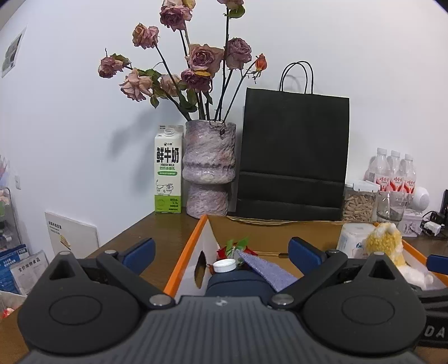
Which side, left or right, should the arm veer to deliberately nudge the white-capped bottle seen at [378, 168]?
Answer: right
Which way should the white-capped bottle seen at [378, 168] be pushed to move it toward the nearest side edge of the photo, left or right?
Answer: right
